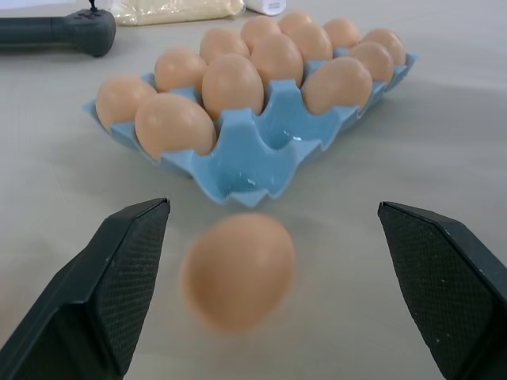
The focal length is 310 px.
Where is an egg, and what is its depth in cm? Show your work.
Location: (236, 273)
Opposite edges: (195, 311), (286, 229)
Span in the image = √((286 - 195)² + (311 - 229)²) = 122 px
Physical span ≈ 4.3 cm
Depth = focal length × physical span / span in the image = 310 × 4.3 / 122 = 10.9 cm
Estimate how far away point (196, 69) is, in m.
0.21
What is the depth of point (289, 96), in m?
0.20
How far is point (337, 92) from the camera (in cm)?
18.9
